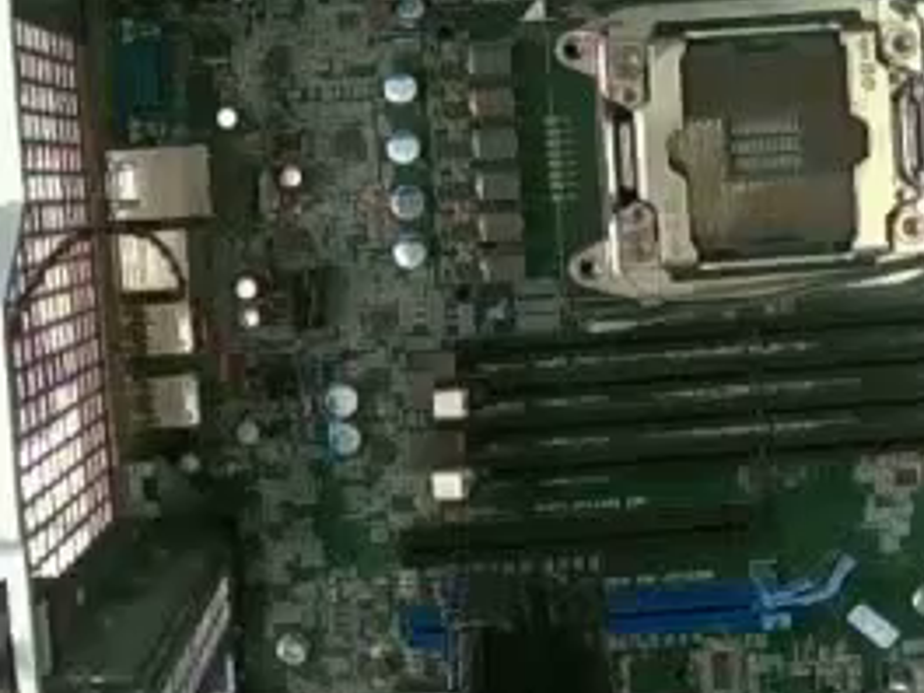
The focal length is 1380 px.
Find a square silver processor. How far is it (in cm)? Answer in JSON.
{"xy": [768, 124], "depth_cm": 35.0}
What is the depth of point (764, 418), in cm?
35.3
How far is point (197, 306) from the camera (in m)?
0.337
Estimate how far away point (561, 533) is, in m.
0.351
